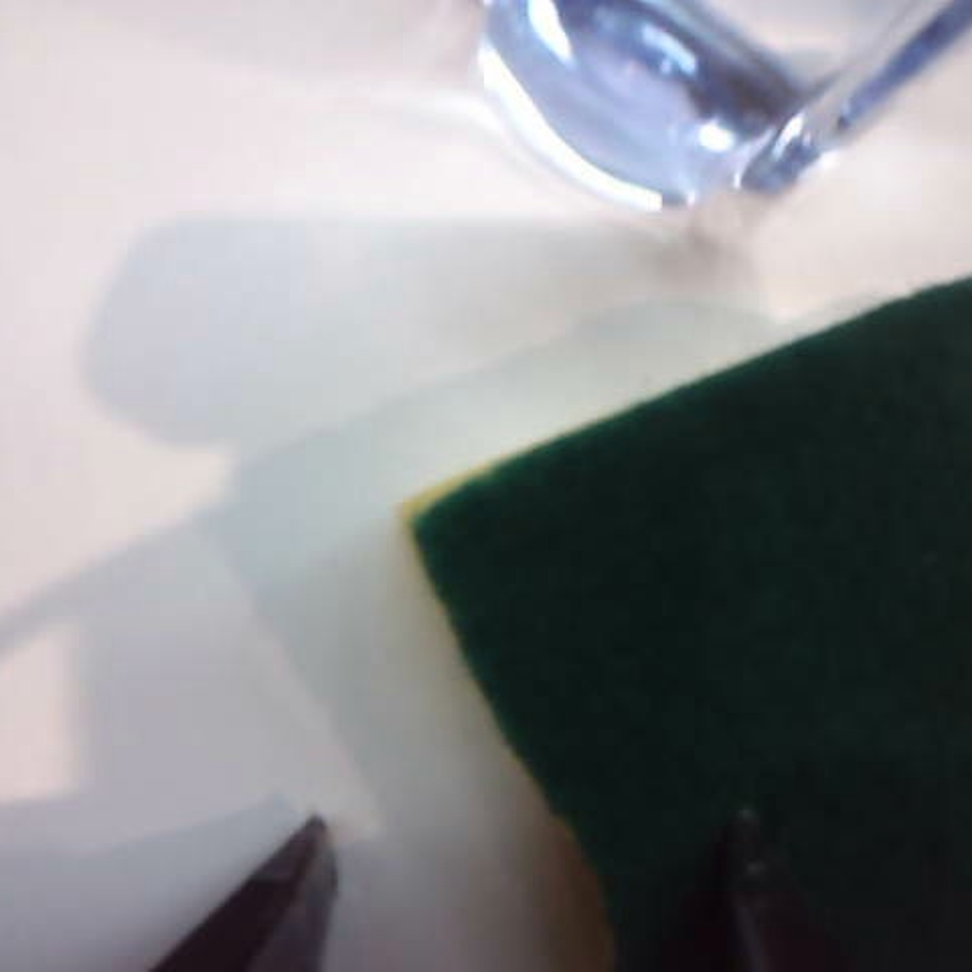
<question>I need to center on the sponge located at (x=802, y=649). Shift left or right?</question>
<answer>right</answer>
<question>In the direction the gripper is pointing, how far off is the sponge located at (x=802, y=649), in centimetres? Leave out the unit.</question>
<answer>2</answer>
